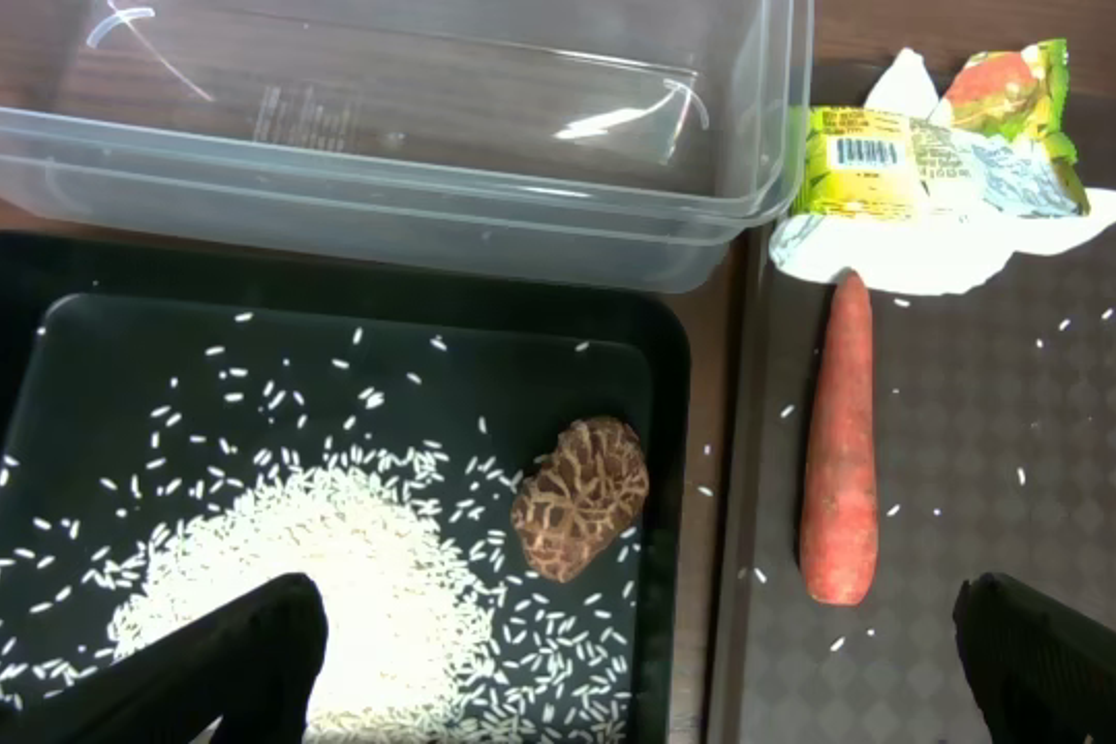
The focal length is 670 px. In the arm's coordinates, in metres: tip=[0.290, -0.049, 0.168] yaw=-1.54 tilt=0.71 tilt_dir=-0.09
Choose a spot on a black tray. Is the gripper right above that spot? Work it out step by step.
Black tray: at (65, 354)
Where the gripper would land: (598, 565)
Error right in the image: about -0.216 m
Error up in the image: about 0.080 m
Image right, in the arm's axes = (cos(yaw), sin(yaw)) = (cos(-1.54), sin(-1.54)) = (0.031, -1.000)
Image up, in the arm's axes = (-sin(yaw), cos(yaw)) = (1.000, 0.031)
Move = error right * image right + error up * image up = -0.216 * (0.031, -1.000) + 0.080 * (1.000, 0.031) = (0.073, 0.218) m
New position = tip + move = (0.290, -0.049) + (0.073, 0.218) = (0.363, 0.169) m
Length of the move = sqrt(0.073^2 + 0.218^2) = 0.230 m
Lined up (within 0.02 m)? 0.230 >= 0.02, so no
